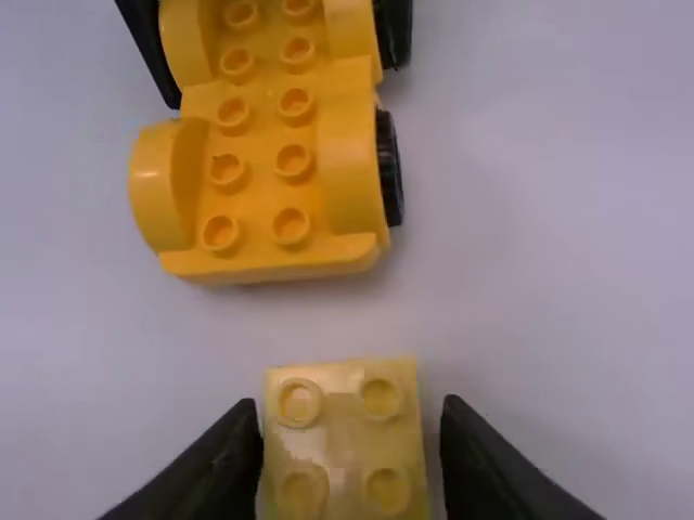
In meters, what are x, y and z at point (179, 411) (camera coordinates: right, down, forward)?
(-0.044, 0.038, 0.110)

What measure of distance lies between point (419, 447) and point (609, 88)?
0.385 feet

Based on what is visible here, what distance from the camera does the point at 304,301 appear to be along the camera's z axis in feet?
0.38

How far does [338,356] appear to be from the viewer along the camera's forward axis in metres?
0.11

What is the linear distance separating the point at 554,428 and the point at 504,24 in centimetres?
12.3

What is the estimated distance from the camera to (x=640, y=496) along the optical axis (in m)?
0.09

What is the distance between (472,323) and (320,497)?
2.16 inches

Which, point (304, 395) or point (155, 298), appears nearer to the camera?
point (304, 395)

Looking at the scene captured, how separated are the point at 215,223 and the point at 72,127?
8.6 centimetres

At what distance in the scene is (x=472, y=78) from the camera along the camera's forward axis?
132 millimetres

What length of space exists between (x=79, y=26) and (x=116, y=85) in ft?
0.12

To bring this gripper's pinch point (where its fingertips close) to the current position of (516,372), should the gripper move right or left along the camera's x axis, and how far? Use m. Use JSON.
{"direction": "right", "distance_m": 0.041}

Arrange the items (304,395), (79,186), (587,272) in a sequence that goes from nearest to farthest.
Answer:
(304,395)
(587,272)
(79,186)

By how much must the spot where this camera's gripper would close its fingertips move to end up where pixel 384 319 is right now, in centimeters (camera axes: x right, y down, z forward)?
(0.9, -2.1, 1.7)

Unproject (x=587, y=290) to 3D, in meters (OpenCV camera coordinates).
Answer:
(0.061, 0.007, 0.108)

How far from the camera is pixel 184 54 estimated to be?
4.44 inches

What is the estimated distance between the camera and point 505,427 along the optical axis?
0.329ft

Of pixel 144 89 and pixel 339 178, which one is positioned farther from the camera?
pixel 144 89

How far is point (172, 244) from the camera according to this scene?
0.328 feet

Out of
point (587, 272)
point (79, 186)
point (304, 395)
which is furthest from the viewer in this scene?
point (79, 186)

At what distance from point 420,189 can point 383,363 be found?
0.06 m

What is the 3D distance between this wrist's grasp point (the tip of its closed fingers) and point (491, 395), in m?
0.04

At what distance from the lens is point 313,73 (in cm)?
11.0

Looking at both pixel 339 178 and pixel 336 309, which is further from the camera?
pixel 336 309

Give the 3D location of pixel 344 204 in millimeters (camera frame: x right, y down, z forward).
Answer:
(-1, -13, 92)

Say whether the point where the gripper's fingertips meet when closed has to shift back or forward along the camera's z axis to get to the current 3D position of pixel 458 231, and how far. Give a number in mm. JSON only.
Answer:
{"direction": "forward", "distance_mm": 22}

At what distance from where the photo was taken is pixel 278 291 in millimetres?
117
